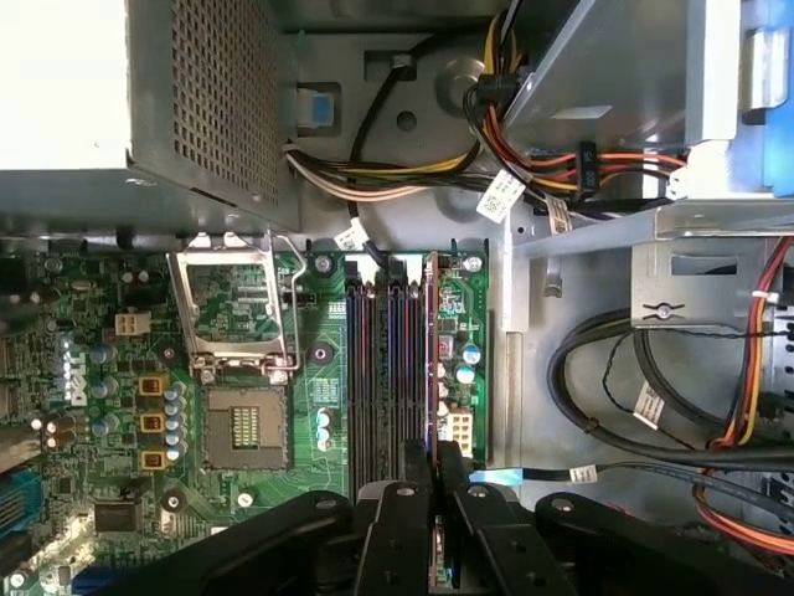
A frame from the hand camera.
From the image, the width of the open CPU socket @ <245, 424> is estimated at 3.9 cm.
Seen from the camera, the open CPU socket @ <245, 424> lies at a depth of 23.9 cm.
